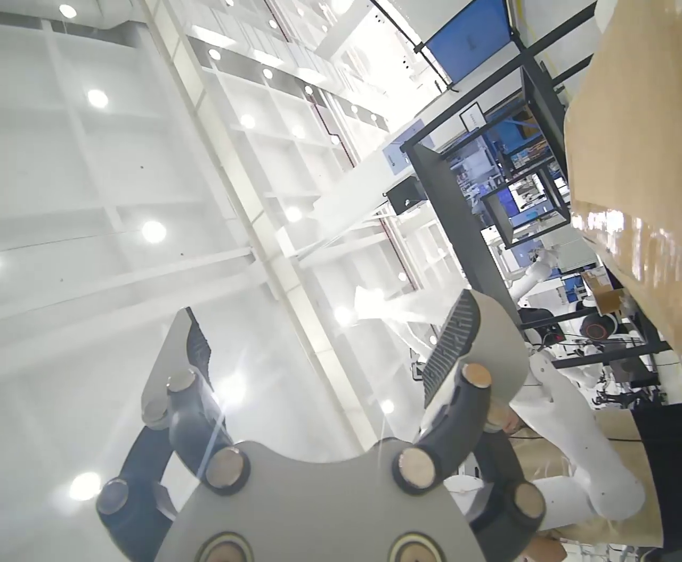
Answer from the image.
shallower of pixel (396, 510) and pixel (432, 166) ... pixel (396, 510)
lens-to-pixel (192, 456) distance ... 61 millimetres
pixel (192, 456) to pixel (177, 525) dist ... 15 millimetres
est. distance pixel (518, 486) to pixel (486, 286) ... 840 millimetres
depth at pixel (177, 525) ... 47 millimetres
camera range to pixel (518, 486) ... 62 millimetres
true distance pixel (396, 510) to pixel (432, 166) ... 942 millimetres
camera depth of pixel (486, 286) ... 785 millimetres
